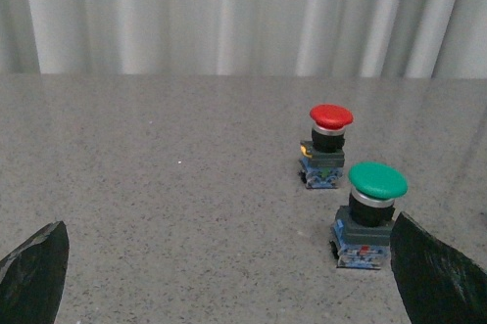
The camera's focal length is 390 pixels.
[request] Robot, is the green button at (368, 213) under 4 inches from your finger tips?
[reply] no
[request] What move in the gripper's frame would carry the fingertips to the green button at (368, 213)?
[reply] right 4.6 inches; down 4.1 inches; forward 5.2 inches
